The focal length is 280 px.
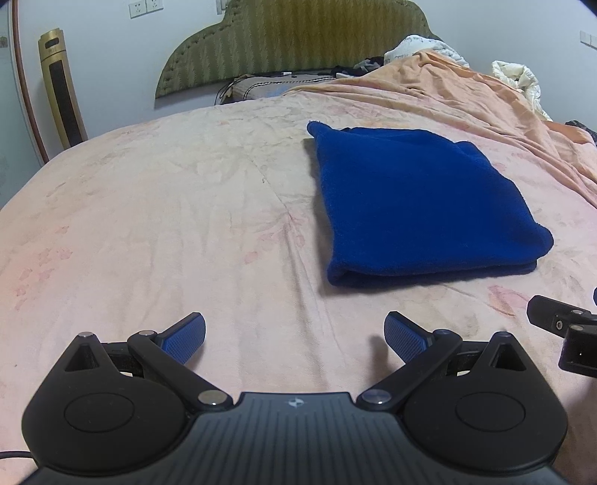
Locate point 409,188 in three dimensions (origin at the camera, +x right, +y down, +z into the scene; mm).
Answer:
(107, -56, 240)

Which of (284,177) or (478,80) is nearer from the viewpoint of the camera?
(284,177)

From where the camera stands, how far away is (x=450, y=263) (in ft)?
0.62

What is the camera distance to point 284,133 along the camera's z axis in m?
0.45

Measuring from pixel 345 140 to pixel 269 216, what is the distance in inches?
5.13

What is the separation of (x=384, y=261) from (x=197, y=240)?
170mm

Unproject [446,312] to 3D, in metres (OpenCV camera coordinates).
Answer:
(0.112, 0.048, 0.181)

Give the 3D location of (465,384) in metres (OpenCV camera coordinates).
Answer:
(0.045, 0.036, 0.057)

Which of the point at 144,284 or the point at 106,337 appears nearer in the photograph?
the point at 106,337

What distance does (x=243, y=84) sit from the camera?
44.90 inches

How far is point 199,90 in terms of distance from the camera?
126.6cm

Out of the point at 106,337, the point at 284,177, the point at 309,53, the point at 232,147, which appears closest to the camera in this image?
the point at 106,337

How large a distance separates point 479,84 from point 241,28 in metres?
1.17

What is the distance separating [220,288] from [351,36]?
1730mm

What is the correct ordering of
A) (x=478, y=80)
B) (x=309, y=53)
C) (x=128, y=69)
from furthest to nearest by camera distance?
(x=309, y=53)
(x=128, y=69)
(x=478, y=80)

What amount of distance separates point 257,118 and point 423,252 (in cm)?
46.1

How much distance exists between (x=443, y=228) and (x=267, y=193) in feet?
0.62

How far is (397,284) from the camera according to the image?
0.20m

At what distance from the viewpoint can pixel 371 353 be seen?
0.16 m

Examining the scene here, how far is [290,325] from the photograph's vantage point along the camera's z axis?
7.23 inches

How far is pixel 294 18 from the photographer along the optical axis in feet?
3.71

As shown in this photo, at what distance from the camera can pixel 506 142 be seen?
0.40 m

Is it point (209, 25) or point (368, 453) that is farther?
point (209, 25)
